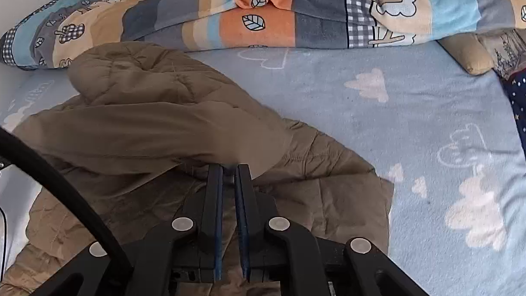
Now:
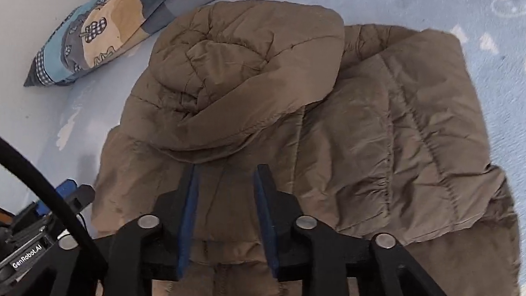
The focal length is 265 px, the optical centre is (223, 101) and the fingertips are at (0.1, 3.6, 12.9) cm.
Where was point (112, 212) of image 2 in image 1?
[53, 240]
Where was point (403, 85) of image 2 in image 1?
[328, 217]
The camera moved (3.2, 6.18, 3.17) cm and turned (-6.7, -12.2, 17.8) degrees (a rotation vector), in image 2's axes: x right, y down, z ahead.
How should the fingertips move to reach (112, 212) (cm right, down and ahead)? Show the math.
Same point in image 1: (53, 240)
Lens distortion: too large to triangulate
Depth by eye ≈ 29.0 cm
Right of the camera ≈ -13.9 cm
Down from the camera ≈ 13.8 cm
Offset = (right, down, depth) − fingertips = (-13.9, 13.8, 29.0) − (0.1, 3.6, 12.9) = (-14.0, 10.2, 16.1) cm
Would closing now pinch that exact spot? no
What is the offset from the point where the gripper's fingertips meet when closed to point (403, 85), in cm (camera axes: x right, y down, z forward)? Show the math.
Same point in image 1: (328, 217)
Lens distortion: too large to triangulate
Depth by eye ≈ 19.3 cm
Right of the camera ≈ 15.8 cm
Down from the camera ≈ -1.5 cm
Offset = (right, down, depth) − fingertips = (15.8, -1.5, 19.3) − (0.1, 3.6, 12.9) = (15.7, -5.1, 6.4) cm
Would closing now pinch that exact spot? no
